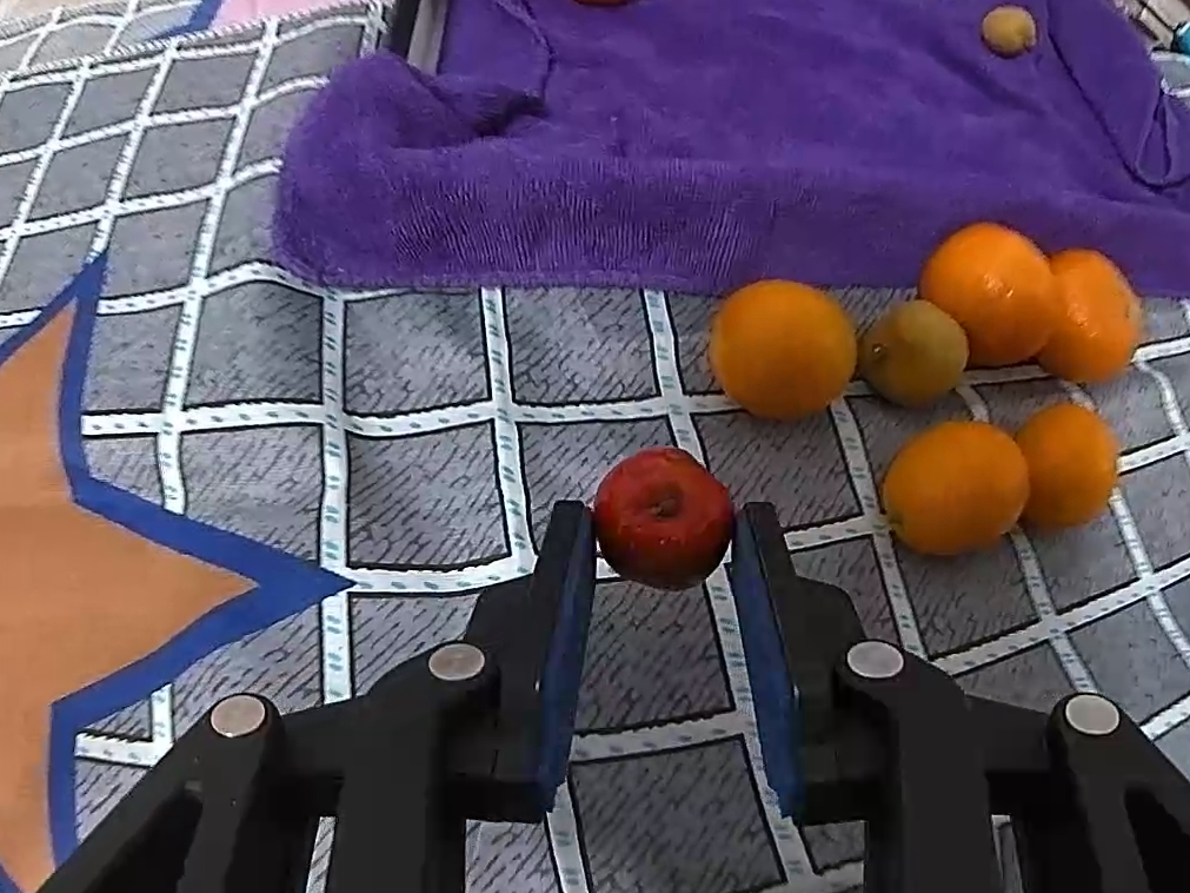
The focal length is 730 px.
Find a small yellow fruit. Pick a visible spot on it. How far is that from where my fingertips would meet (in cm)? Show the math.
Where the fingertips would meet: at (659, 530), depth ≈ 13.1 cm
Small yellow fruit: at (911, 358), depth ≈ 17.6 cm
Forward = object depth - fingertip depth = 17.6 - 13.1 = 4.5 cm
Right of the fingertips ≈ 6.4 cm
Down from the fingertips ≈ -3.0 cm
Straight-line distance = sqrt(forward^2 + right^2 + down^2) = sqrt(4.5^2 + 6.4^2 + (-3.0)^2) = 8.4 cm
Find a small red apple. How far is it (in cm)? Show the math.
Pixel: (663, 513)
Edge pixels: (611, 470), (711, 570)
Size in the image = sqrt((711 - 611)^2 + (570 - 470)^2) = 141 px
Actual size ≈ 2.3 cm
Depth = focal length * actual size / size in the image = 730 * 2.3 / 141 = 11.9 cm
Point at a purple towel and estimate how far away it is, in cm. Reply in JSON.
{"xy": [800, 104], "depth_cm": 24.0}
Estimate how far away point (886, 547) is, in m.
0.163
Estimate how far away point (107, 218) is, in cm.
17.2
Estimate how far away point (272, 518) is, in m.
0.137
